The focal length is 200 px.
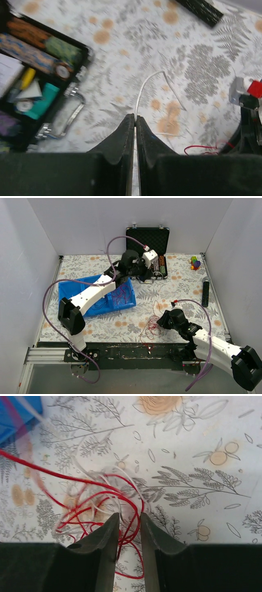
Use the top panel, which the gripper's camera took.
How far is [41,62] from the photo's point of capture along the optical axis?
0.403m

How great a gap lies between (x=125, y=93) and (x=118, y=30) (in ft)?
0.540

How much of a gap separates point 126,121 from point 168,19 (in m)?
0.431

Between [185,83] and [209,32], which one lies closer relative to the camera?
[185,83]

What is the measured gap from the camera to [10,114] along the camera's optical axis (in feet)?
1.271

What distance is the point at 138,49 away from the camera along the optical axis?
1.519ft

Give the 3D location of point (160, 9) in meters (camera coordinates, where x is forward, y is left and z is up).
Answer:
(0.498, -0.076, 0.229)

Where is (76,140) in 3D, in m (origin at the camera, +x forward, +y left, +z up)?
(0.401, 0.110, -0.086)

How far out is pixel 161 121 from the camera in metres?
0.412

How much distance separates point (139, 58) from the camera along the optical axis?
1.496 feet

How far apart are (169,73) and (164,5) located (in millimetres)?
196

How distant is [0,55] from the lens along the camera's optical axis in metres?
0.424

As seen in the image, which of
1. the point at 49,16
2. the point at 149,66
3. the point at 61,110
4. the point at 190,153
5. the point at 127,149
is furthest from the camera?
the point at 49,16

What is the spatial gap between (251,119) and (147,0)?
1.274 ft

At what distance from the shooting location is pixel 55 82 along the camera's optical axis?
410mm

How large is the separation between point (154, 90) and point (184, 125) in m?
0.100

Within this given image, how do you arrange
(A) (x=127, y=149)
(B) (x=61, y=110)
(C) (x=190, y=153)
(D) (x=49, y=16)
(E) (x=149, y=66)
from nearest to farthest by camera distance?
(A) (x=127, y=149) < (C) (x=190, y=153) < (B) (x=61, y=110) < (E) (x=149, y=66) < (D) (x=49, y=16)

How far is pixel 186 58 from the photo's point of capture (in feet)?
1.495

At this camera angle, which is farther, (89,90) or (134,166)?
(89,90)

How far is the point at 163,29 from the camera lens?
0.480m

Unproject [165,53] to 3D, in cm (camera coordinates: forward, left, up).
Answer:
(45.9, -8.0, 10.5)

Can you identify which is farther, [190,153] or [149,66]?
[149,66]

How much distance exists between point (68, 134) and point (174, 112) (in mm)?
227
